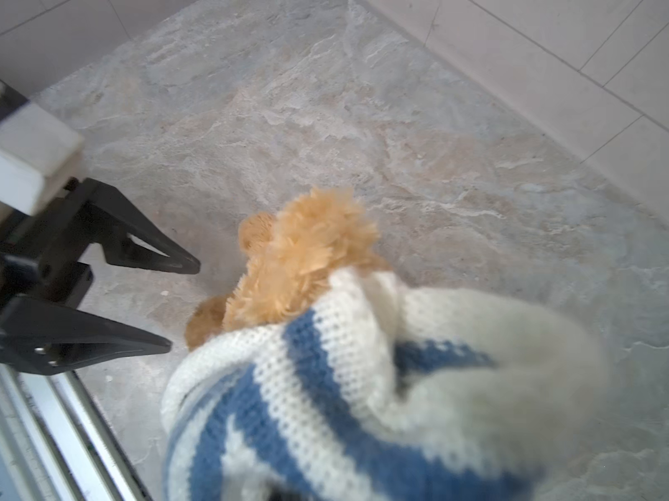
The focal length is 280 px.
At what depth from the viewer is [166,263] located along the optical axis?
20.9 centimetres

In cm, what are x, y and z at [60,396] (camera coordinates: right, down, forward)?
(-32.4, 16.1, 29.6)

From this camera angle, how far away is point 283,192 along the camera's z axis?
0.417m

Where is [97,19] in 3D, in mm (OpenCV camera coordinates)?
(-435, -395, 511)

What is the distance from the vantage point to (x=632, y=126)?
44.0 centimetres

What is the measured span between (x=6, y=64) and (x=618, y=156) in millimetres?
984

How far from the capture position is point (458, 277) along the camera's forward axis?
39.5cm

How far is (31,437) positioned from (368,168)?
1.732ft

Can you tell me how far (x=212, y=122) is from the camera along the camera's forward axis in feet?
1.487

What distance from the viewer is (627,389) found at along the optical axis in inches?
14.25

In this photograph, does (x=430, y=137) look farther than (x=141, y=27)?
No

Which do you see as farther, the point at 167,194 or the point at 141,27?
the point at 141,27

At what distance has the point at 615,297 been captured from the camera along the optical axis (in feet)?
1.325

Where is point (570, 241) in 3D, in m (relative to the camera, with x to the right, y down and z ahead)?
(0.328, -0.010, 0.429)

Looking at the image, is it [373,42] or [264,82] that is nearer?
[264,82]

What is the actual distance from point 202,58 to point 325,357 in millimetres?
604

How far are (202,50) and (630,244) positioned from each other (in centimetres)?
73.0

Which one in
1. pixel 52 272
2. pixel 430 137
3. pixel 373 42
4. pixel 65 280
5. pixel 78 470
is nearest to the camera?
pixel 52 272

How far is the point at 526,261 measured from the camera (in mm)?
412

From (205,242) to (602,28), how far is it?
22.53 inches

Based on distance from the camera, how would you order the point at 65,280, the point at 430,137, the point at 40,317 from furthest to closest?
the point at 430,137
the point at 65,280
the point at 40,317

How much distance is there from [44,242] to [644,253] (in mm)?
654

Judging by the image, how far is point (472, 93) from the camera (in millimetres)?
516
